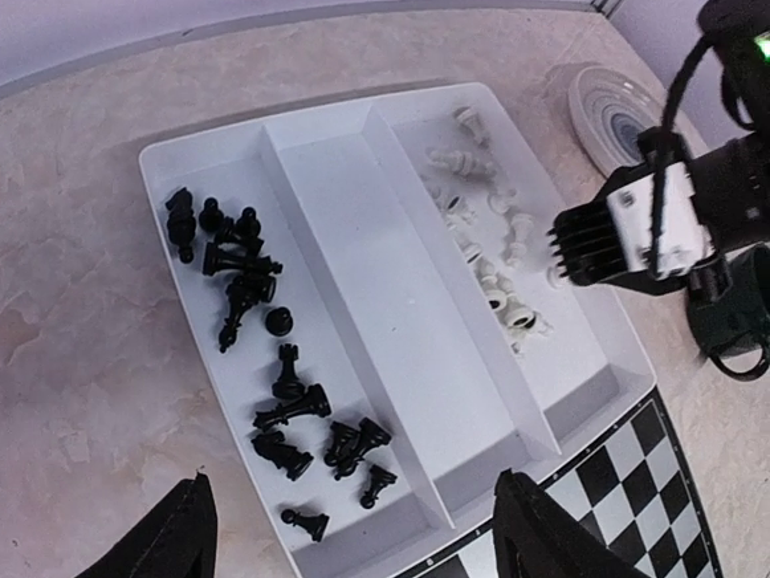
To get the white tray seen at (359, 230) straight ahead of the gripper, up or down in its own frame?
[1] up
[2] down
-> [2]
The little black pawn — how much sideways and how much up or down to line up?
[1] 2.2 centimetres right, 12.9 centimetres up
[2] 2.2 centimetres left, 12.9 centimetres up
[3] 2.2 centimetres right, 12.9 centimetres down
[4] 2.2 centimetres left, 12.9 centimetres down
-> [4]
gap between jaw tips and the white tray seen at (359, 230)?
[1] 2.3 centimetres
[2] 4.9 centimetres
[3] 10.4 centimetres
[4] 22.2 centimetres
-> [4]
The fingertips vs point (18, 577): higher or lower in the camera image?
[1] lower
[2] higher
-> [2]
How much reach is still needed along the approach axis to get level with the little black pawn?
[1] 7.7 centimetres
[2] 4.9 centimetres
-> [1]
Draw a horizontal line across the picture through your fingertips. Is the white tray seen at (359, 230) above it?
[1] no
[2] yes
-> [2]
